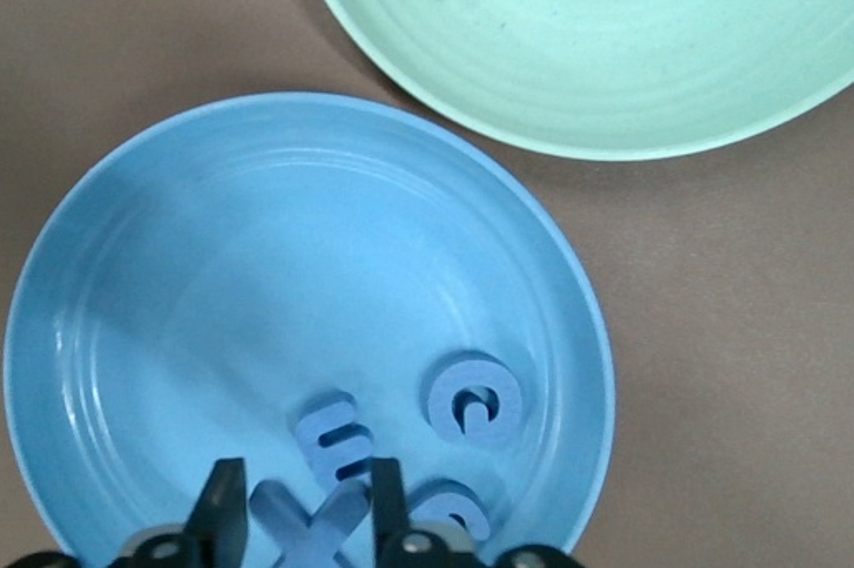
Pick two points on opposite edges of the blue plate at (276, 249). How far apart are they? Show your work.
Real span ≈ 19.4 cm
Opposite edges: (7, 335), (602, 322)
Span in pixels = sqrt((602 - 7)^2 + (335 - 322)^2) = 595 px
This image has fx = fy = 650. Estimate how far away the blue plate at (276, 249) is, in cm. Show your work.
Distance = focal length * real span / span in pixels = 650 * 19.4 / 595 = 21.2 cm
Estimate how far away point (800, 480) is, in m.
0.222
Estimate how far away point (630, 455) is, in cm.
22.6
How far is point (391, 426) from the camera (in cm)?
23.1
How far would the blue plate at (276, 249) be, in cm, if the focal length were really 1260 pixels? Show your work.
Distance = focal length * real span / span in pixels = 1260 * 19.4 / 595 = 41.1 cm
